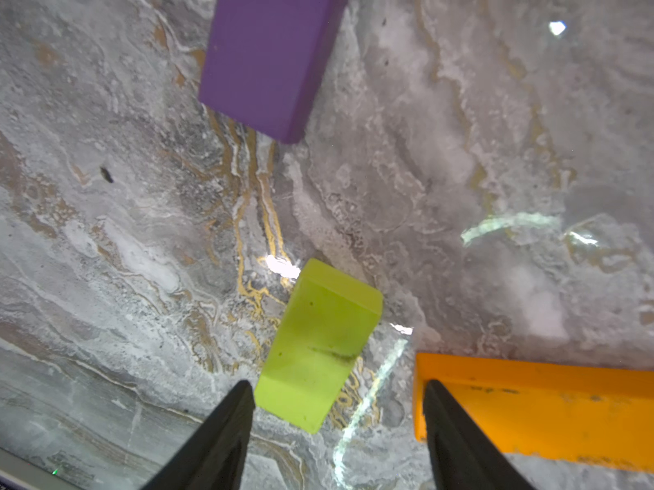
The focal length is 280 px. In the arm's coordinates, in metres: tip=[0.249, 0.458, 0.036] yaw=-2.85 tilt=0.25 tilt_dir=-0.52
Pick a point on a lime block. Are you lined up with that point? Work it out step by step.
Lime block: at (321, 344)
Where the gripper would land: (339, 382)
Error right in the image ≈ -0.007 m
Error up in the image ≈ 0.016 m
Image right, in the arm's axes = (cos(yaw), sin(yaw)) = (cos(-2.85), sin(-2.85)) = (-0.958, -0.287)
Image up, in the arm's axes = (-sin(yaw), cos(yaw)) = (0.287, -0.958)
Move = error right * image right + error up * image up = -0.007 * (-0.958, -0.287) + 0.016 * (0.287, -0.958) = (0.011, -0.013) m
Goal = tip + move = (0.249, 0.458) + (0.011, -0.013) = (0.260, 0.445) m
Distance to move = sqrt(0.011^2 + (-0.013)^2) = 0.017 m
Lined up (within 0.02 m)? 0.017 < 0.02, so yes
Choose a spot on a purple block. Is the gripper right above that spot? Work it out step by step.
Purple block: at (264, 63)
Where the gripper would land: (339, 382)
Error right in the image ≈ -0.020 m
Error up in the image ≈ 0.097 m
Image right, in the arm's axes = (cos(yaw), sin(yaw)) = (cos(-2.85), sin(-2.85)) = (-0.958, -0.287)
Image up, in the arm's axes = (-sin(yaw), cos(yaw)) = (0.287, -0.958)
Move = error right * image right + error up * image up = -0.020 * (-0.958, -0.287) + 0.097 * (0.287, -0.958) = (0.047, -0.087) m
Goal = tip + move = (0.249, 0.458) + (0.047, -0.087) = (0.296, 0.371) m
Distance to move = sqrt(0.047^2 + (-0.087)^2) = 0.099 m
Lined up (within 0.02 m)? 0.099 >= 0.02, so no
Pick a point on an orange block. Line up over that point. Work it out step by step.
Orange block: at (557, 416)
Where the gripper would land: (339, 382)
Error right in the image ≈ 0.073 m
Error up in the image ≈ -0.002 m
Image right, in the arm's axes = (cos(yaw), sin(yaw)) = (cos(-2.85), sin(-2.85)) = (-0.958, -0.287)
Image up, in the arm's axes = (-sin(yaw), cos(yaw)) = (0.287, -0.958)
Move = error right * image right + error up * image up = 0.073 * (-0.958, -0.287) + (-0.002) * (0.287, -0.958) = (-0.071, -0.019) m
Goal = tip + move = (0.249, 0.458) + (-0.071, -0.019) = (0.178, 0.439) m
Distance to move = sqrt((-0.071)^2 + (-0.019)^2) = 0.073 m
Lined up already (within 0.02 m)? 0.073 >= 0.02, so no
